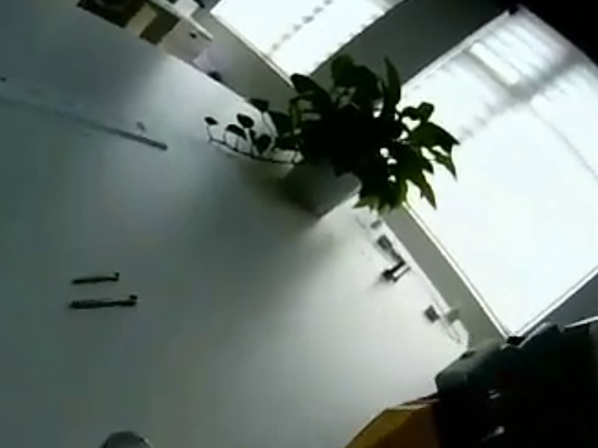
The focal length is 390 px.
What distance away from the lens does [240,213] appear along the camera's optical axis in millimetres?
528

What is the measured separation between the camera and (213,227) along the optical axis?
43.0 cm

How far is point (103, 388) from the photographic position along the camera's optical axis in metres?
0.18

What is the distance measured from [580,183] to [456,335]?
148.9cm

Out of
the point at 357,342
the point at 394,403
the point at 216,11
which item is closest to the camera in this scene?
the point at 394,403

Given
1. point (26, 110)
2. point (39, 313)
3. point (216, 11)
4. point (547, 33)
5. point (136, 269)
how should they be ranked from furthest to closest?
point (216, 11) → point (547, 33) → point (26, 110) → point (136, 269) → point (39, 313)

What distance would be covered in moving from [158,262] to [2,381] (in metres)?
0.18

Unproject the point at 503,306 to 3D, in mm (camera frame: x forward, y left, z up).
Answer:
(2074, -1239, -447)

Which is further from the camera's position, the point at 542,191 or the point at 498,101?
the point at 498,101

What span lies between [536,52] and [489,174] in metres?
1.06

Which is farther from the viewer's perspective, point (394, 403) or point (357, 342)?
point (357, 342)

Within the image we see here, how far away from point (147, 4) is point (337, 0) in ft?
5.43

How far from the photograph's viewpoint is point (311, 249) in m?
0.66

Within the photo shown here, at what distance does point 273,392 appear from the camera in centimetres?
29.0

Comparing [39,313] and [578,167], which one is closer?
[39,313]

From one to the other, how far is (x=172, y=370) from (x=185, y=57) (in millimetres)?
3232

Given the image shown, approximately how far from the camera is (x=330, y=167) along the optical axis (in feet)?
2.57

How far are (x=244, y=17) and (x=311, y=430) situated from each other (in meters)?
3.97

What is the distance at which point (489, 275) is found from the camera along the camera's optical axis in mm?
2149

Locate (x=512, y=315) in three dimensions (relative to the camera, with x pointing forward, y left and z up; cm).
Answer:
(203.9, -129.3, -49.6)

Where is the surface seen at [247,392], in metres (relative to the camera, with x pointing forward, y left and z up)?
(0.268, 0.040, -0.124)

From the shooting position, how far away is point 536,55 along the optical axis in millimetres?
2191

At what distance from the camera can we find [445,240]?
230.8cm
